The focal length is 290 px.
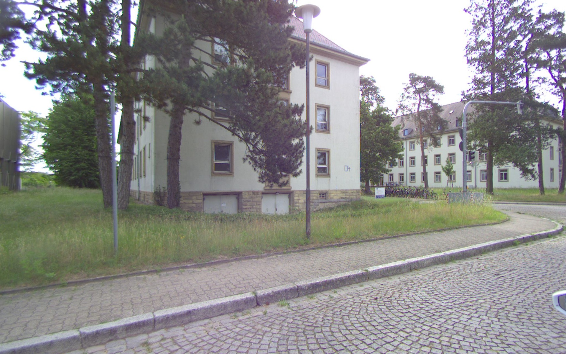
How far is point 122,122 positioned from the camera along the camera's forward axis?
11.8m

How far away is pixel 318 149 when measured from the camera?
77.3ft

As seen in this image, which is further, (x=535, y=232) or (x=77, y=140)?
(x=77, y=140)

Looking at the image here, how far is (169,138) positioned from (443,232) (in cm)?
1183

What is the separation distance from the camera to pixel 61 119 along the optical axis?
135 ft

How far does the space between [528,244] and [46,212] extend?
16.2 meters

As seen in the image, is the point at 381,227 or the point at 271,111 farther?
the point at 271,111

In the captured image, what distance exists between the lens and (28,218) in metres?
9.90

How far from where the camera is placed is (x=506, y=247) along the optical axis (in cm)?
720

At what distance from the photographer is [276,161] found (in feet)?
42.3

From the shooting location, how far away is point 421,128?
171 ft

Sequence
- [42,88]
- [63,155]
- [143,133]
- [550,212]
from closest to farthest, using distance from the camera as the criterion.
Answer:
[42,88], [550,212], [143,133], [63,155]

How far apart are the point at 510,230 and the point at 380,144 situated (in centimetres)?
2865

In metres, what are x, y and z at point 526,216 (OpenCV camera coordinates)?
(10.33, 1.56, 12.40)

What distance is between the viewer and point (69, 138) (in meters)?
40.5

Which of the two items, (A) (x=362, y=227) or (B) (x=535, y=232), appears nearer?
(A) (x=362, y=227)

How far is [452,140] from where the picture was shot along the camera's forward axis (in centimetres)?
5806

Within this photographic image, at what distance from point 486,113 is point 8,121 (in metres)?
51.2

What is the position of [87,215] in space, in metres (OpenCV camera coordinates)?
(-6.77, 1.18, 9.94)

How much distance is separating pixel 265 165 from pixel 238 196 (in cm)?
805

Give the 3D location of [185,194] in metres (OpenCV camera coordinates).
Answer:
(-6.17, 0.92, 17.91)

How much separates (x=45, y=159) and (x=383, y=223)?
50.2 metres

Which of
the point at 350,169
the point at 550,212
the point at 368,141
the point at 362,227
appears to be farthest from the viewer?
the point at 368,141
